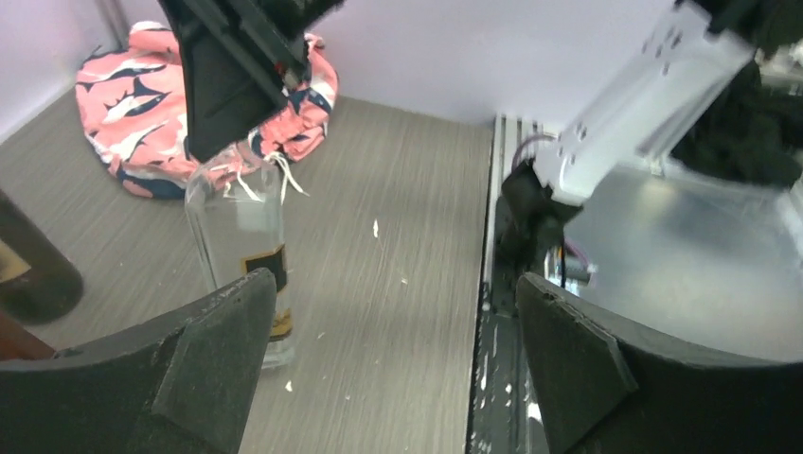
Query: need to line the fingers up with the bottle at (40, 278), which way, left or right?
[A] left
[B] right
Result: [A]
